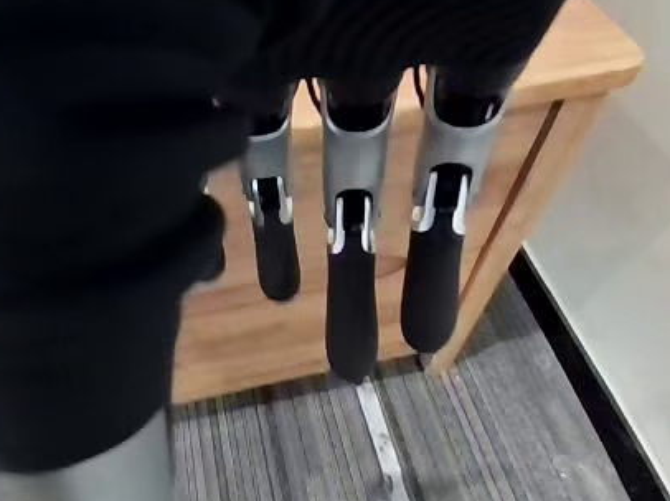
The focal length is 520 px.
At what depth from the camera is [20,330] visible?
90 mm

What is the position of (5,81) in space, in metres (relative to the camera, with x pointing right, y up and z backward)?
(-0.044, 0.023, -0.068)

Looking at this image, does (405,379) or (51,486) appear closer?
(51,486)

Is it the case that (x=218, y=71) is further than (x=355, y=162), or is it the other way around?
(x=355, y=162)

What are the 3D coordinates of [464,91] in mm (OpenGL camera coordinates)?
(25, 31, -112)

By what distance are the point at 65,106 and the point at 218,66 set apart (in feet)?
0.077

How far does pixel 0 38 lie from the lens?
0.216 ft

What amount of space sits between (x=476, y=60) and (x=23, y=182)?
76mm

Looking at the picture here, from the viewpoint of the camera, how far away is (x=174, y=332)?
117 mm

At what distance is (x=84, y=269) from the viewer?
3.61 inches

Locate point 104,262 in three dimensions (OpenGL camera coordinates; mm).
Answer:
(-43, -2, -93)

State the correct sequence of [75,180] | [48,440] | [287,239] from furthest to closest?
[287,239] > [48,440] > [75,180]

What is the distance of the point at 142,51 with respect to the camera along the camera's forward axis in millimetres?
74

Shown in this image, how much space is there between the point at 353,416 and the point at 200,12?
1019mm

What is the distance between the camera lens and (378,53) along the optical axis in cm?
8.8

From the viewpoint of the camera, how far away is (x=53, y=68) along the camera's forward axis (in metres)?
0.070

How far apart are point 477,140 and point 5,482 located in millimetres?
147

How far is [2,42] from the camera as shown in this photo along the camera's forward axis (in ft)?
0.217

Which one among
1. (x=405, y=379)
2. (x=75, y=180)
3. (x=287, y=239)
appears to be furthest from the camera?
(x=405, y=379)

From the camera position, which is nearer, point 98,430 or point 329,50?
point 329,50

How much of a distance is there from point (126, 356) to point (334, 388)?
3.256ft

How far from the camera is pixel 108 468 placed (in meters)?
0.131

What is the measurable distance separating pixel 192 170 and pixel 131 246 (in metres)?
0.018
